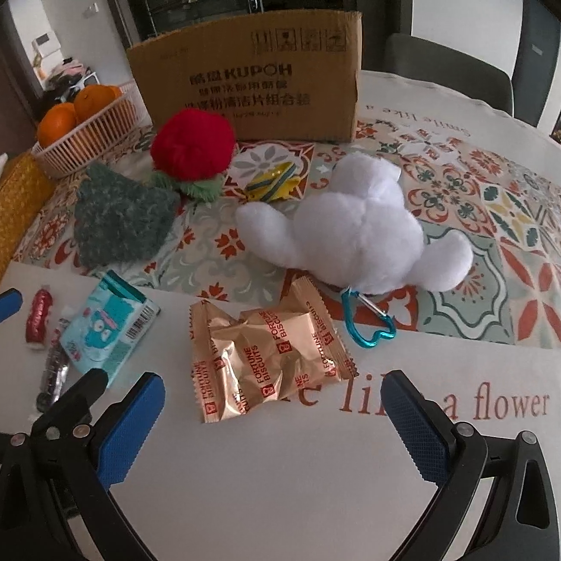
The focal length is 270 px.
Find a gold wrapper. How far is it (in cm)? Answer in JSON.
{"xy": [254, 359], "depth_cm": 12.9}
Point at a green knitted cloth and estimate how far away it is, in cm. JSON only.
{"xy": [125, 219], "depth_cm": 19.3}
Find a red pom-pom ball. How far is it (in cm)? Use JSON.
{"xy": [192, 146], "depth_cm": 18.8}
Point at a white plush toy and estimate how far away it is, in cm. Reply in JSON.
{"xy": [353, 234], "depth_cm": 13.2}
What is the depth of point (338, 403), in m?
0.140
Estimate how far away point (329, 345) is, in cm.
13.8
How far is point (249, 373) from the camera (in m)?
0.128
